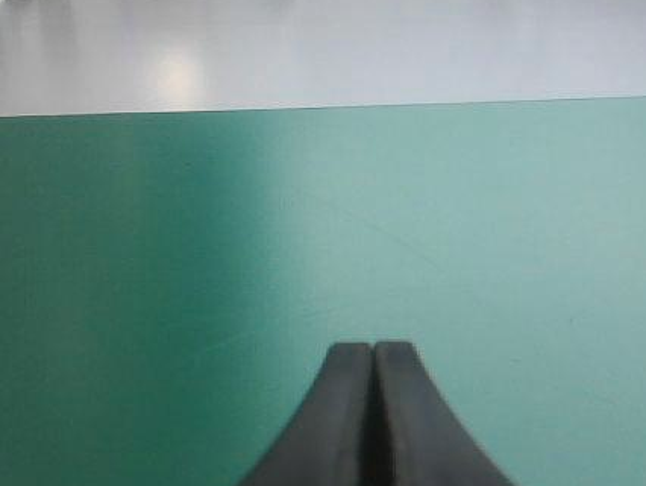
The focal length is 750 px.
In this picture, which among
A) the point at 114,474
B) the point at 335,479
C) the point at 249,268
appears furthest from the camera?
the point at 249,268

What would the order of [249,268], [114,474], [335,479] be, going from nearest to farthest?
[335,479], [114,474], [249,268]

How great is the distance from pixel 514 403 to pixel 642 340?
0.09 metres

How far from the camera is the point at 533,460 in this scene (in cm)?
32.9

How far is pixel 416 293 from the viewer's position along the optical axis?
44.0cm

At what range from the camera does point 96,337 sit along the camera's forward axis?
407 mm

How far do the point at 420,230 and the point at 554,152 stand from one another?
189 millimetres

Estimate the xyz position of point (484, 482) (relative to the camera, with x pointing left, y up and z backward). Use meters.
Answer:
(-0.017, -0.025, -0.078)

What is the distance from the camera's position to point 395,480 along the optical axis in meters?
0.08

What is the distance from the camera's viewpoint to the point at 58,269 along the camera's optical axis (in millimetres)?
467

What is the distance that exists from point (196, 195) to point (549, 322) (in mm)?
270

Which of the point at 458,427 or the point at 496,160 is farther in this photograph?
the point at 496,160

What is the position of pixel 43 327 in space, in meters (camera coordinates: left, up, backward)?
(0.148, -0.044, -0.417)

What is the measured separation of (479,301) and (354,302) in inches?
2.89

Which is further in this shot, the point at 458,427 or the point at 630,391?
the point at 630,391

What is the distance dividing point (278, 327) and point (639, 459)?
0.19 m

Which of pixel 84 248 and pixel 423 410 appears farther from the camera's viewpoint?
pixel 84 248

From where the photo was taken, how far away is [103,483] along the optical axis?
32.3cm

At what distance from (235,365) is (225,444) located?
0.05 meters

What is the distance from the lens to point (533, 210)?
0.54 m

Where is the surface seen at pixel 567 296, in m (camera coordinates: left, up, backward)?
(-0.145, -0.032, -0.438)

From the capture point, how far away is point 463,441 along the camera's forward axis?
87 mm

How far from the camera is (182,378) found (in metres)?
0.38
